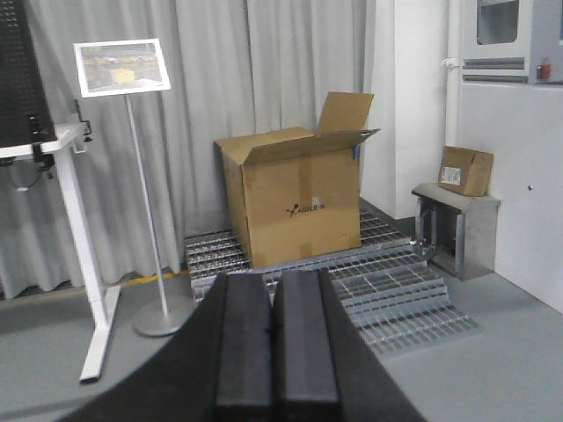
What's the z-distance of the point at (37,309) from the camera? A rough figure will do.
Close to 82 inches.
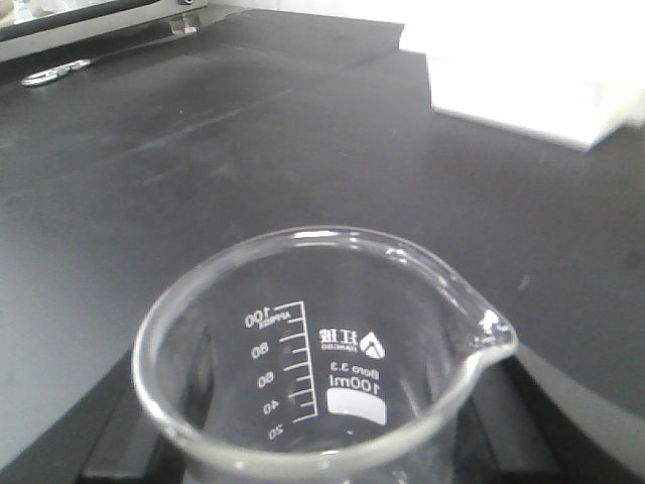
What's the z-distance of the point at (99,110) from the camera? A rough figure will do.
Close to 23 inches.
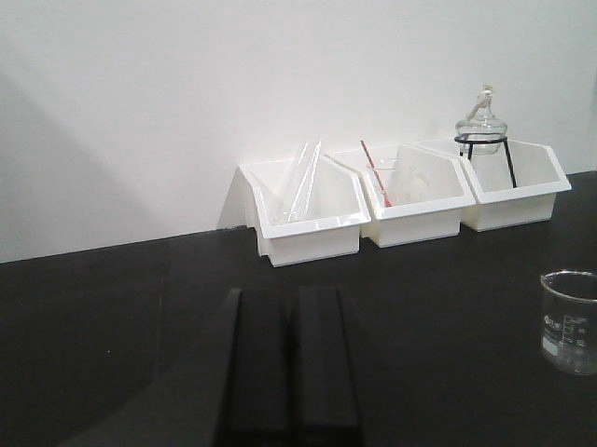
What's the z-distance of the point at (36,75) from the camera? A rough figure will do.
Close to 28 inches.
